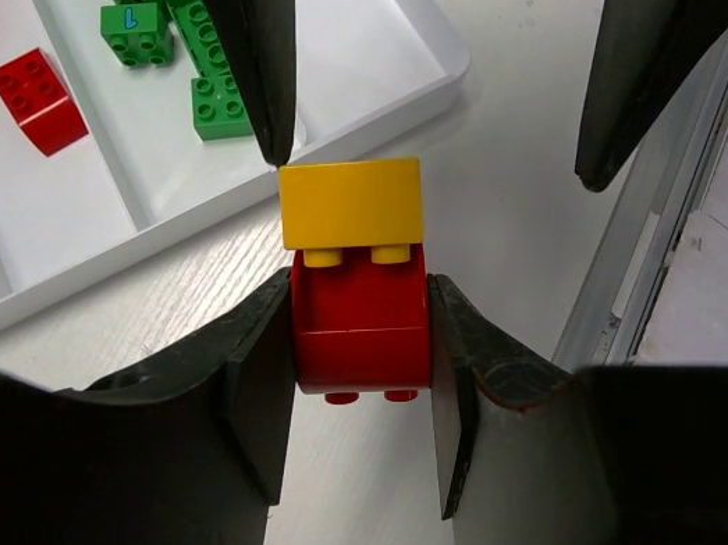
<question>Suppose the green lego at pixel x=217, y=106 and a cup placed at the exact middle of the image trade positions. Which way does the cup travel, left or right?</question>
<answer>Left</answer>
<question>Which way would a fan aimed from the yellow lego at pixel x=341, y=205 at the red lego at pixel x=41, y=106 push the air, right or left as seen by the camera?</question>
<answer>Left</answer>
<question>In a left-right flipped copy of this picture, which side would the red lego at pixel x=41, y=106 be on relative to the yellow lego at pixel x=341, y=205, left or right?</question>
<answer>Right</answer>
